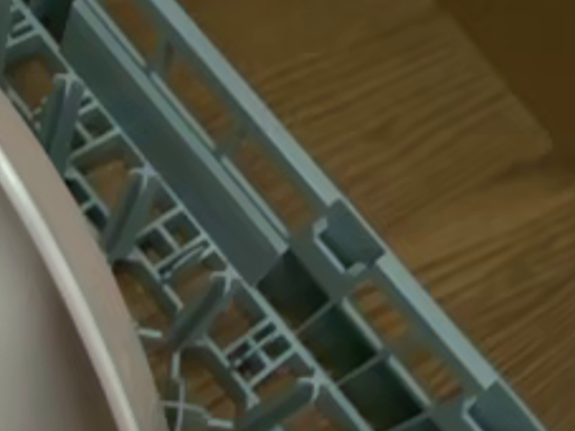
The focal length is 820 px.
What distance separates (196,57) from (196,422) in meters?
0.157

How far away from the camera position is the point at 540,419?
1.480 feet

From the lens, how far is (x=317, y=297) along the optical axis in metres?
0.370

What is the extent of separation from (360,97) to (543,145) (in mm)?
126

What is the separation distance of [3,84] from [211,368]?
0.172 meters

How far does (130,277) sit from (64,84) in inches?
3.76

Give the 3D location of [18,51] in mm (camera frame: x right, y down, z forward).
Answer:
(-136, -82, 405)

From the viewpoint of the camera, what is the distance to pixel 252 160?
0.376 metres

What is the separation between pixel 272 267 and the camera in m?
0.377

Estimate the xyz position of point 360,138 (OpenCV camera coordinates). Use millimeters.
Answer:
(41, -44, 493)

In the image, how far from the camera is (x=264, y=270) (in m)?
0.383

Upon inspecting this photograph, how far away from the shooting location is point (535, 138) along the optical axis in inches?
21.49

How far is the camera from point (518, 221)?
50.8 centimetres

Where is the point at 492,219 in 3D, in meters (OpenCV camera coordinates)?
(0.118, 0.003, 0.502)

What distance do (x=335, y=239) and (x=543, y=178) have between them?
0.230 metres

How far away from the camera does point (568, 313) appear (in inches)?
19.33

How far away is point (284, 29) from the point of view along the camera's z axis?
1.676 ft
